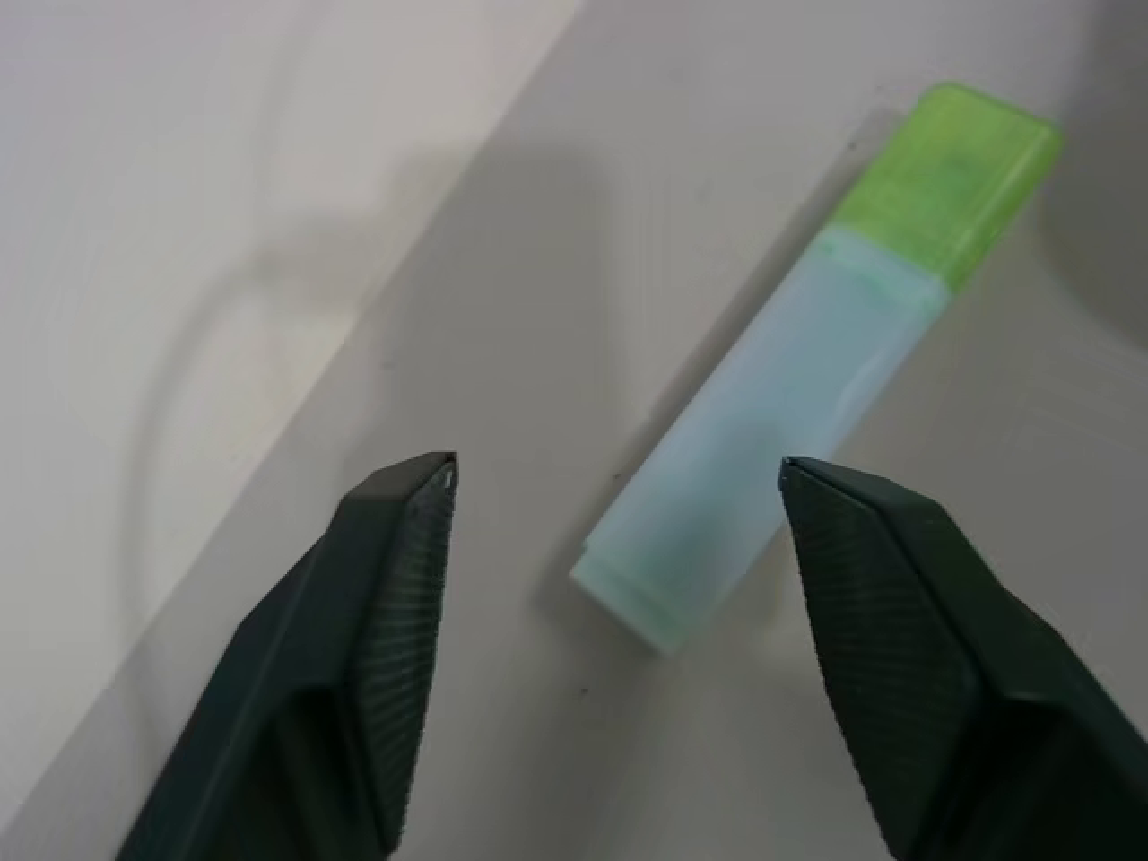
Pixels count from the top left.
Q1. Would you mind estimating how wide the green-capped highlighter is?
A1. 2.5 cm

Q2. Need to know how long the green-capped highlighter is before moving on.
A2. 10.7 cm

